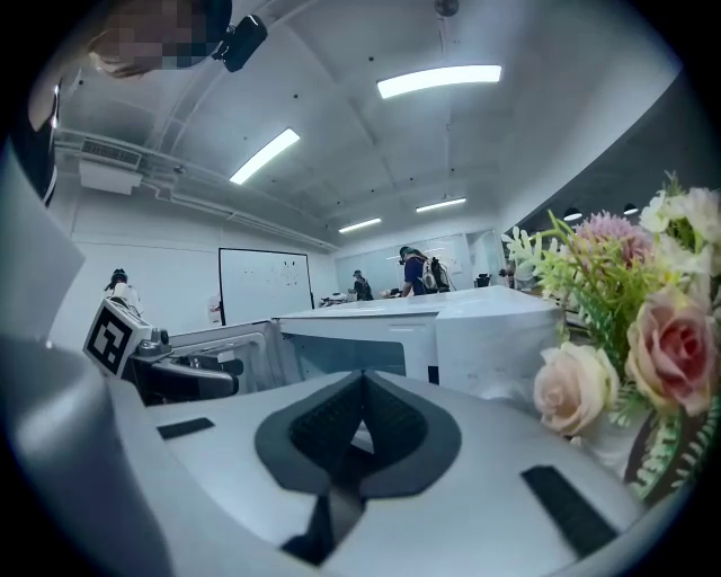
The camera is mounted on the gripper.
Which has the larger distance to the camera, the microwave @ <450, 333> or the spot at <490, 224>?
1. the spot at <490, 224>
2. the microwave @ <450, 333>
1. the spot at <490, 224>
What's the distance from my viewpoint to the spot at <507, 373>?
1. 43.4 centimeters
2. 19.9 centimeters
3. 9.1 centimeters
3. 9.1 centimeters
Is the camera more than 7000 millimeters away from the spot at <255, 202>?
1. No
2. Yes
1. No
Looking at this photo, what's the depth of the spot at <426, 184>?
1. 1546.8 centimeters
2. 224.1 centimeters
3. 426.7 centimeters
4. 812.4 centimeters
3. 426.7 centimeters
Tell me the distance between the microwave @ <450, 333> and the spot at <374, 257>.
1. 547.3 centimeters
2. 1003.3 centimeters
1. 547.3 centimeters
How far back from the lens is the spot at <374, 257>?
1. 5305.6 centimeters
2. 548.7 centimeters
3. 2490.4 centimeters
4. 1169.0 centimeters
2. 548.7 centimeters
